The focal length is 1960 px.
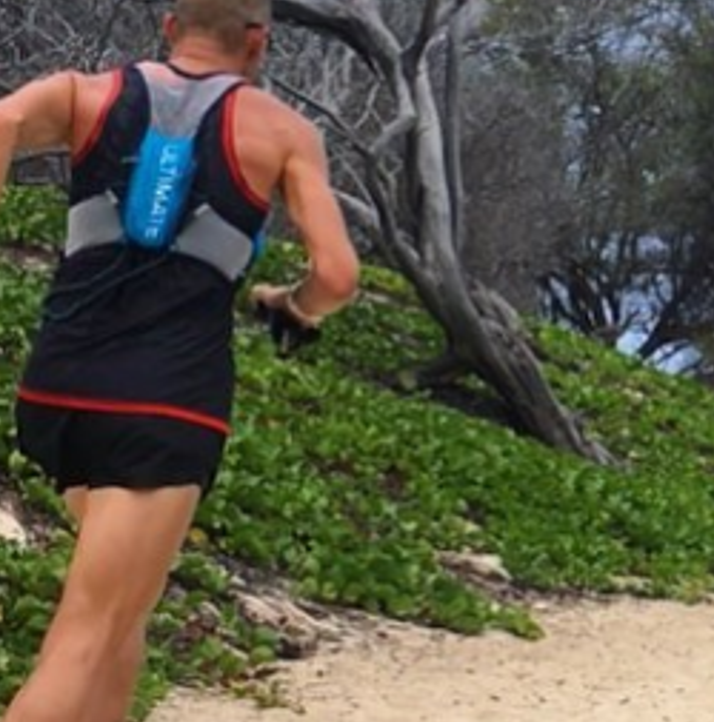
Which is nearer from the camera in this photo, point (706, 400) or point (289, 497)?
point (289, 497)

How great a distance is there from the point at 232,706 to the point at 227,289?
414 centimetres

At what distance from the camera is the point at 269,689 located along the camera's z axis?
8.32 meters

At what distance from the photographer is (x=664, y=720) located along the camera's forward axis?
8301 millimetres

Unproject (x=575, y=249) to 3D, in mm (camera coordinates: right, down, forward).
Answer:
(4240, -2163, 37930)

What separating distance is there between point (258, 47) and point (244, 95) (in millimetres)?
201

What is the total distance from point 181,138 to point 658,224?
34027 mm

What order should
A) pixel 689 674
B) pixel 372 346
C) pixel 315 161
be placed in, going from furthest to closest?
pixel 372 346
pixel 689 674
pixel 315 161

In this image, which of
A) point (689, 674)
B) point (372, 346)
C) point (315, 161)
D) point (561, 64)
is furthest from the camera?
point (561, 64)

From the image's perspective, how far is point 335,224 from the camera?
414cm

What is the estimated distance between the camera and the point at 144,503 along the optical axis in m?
4.11

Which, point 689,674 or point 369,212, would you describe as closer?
point 689,674

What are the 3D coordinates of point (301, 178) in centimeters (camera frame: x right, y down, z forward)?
(-12, -38, 412)

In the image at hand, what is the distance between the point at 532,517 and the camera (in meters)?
13.1

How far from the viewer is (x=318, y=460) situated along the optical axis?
1299 centimetres

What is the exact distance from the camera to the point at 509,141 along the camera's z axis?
34802 mm

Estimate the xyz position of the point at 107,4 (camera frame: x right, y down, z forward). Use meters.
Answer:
(-2.10, -3.00, 16.55)

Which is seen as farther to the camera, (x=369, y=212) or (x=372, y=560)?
(x=369, y=212)

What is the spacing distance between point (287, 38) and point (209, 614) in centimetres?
1168

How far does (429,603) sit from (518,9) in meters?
27.9

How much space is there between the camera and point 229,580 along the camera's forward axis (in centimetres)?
967

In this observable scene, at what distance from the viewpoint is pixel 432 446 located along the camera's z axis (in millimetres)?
14102

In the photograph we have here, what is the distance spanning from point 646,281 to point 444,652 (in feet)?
97.5
